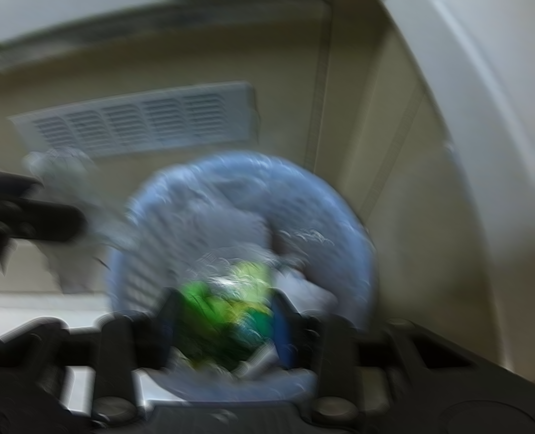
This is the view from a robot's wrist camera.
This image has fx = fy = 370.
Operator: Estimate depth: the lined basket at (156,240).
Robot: 14.7 inches.
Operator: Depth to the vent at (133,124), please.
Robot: 12.7 inches.
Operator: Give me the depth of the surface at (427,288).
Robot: 9.0 inches.
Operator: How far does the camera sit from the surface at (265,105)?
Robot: 12.6 inches.
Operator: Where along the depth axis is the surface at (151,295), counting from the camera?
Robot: 14.6 inches.
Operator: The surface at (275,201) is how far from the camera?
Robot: 15.7 inches.
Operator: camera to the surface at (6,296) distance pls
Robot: 37.4 inches.
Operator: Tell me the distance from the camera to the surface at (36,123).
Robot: 11.8 inches.
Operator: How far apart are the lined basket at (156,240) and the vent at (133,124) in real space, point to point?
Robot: 4.8 inches.
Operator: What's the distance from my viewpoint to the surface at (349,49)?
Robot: 10.5 inches.
